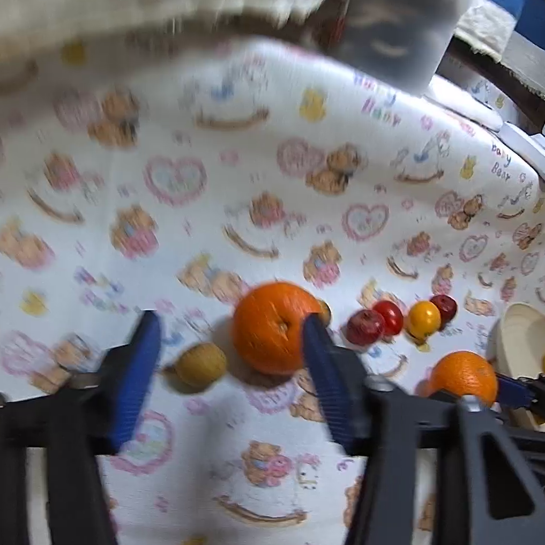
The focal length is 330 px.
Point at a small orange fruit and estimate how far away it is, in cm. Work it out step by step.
Pixel: (270, 314)
Edges: (257, 370), (288, 282)
Size in the image = √((288 − 257)² + (370 − 282)²) = 93 px
Actual size ≈ 4.8 cm
Depth = focal length × actual size ÷ size in the image = 330 × 4.8 ÷ 93 = 17.0 cm
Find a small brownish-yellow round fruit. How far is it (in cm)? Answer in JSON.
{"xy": [201, 365], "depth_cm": 14.5}
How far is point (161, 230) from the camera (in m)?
0.208
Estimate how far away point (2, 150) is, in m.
0.167
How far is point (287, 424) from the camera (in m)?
0.146
